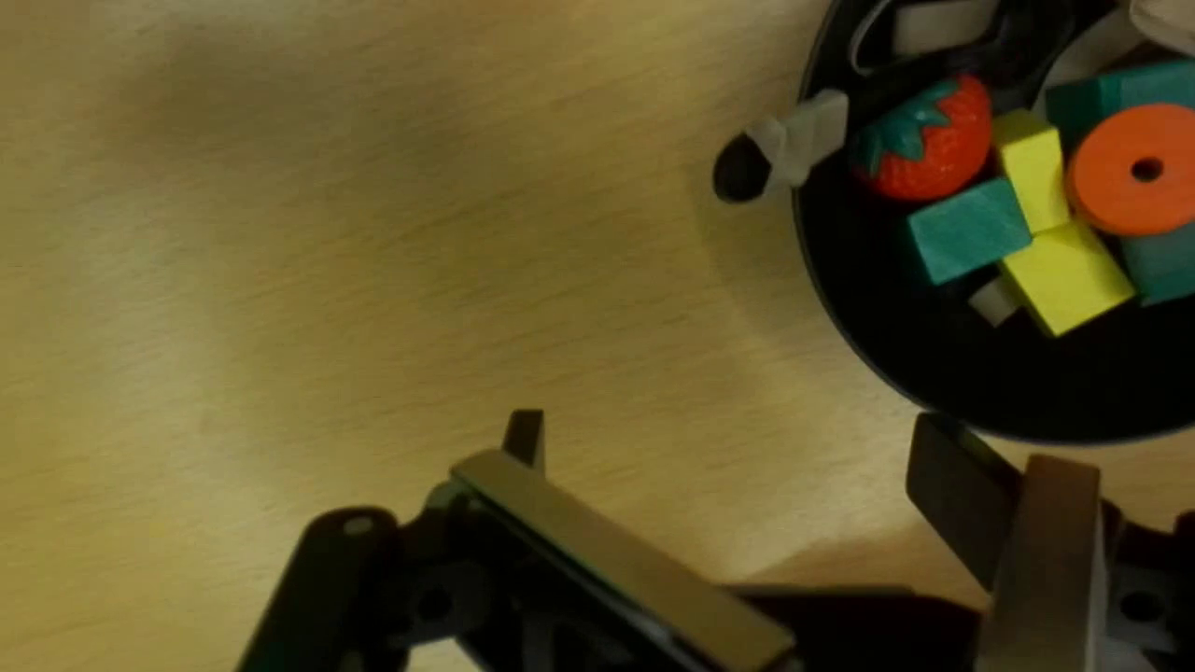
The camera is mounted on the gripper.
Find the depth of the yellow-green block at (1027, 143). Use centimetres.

The distance between the lens and the yellow-green block at (1027, 143) is 20.9 cm.

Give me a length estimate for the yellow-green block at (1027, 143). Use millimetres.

The true length of the yellow-green block at (1027, 143), not its pixel size, is 40 mm.

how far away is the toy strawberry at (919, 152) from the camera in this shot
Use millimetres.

From the lens, the toy strawberry at (919, 152) is about 204 mm away.

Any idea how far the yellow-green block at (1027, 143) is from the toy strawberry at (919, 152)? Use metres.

The distance of the yellow-green block at (1027, 143) from the toy strawberry at (919, 152) is about 0.036 m.

